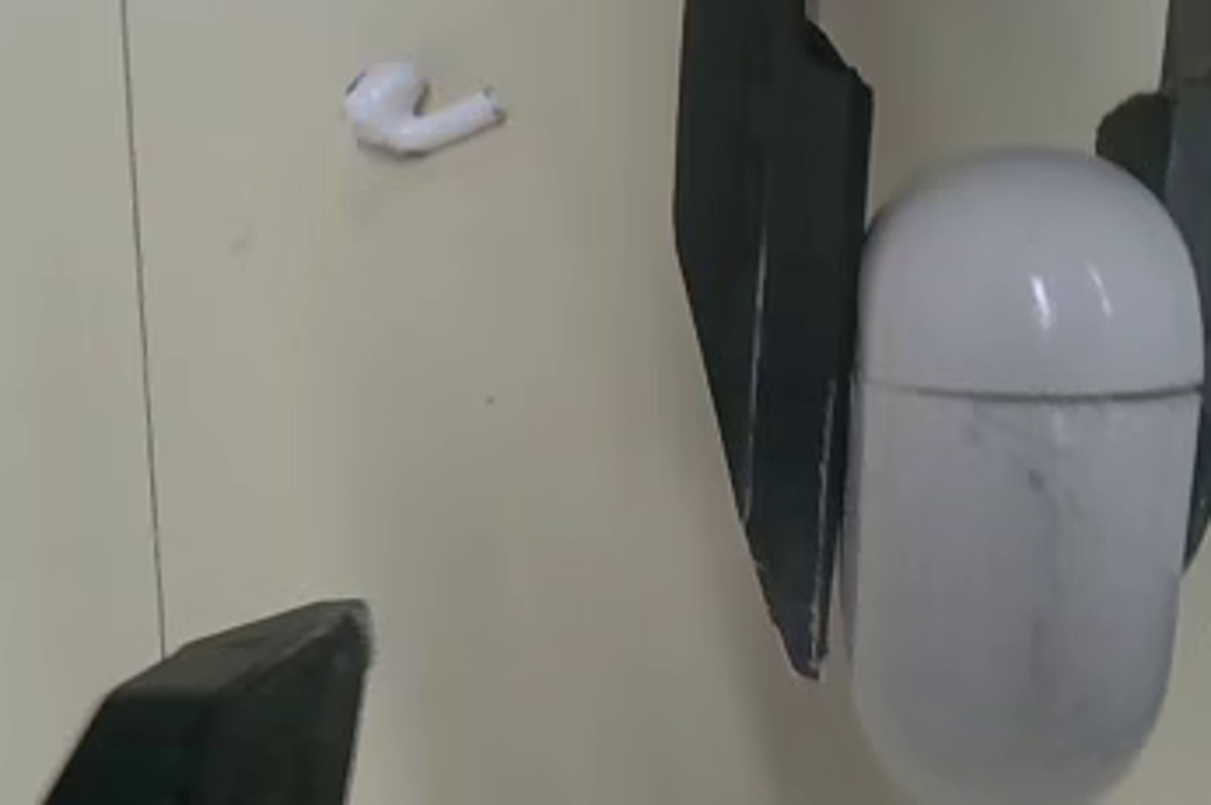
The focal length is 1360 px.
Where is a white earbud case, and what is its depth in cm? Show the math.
Pixel: (1027, 505)
Edge pixels: (852, 468), (1187, 497)
Span in pixels = √((1187 − 852)² + (497 − 468)²) = 336 px
Actual span ≈ 2.3 cm
Distance from the camera = focal length × actual span / span in pixels = 1360 × 2.3 / 336 = 9.3 cm
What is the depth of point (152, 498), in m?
0.258
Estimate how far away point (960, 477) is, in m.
0.090
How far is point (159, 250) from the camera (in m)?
0.274
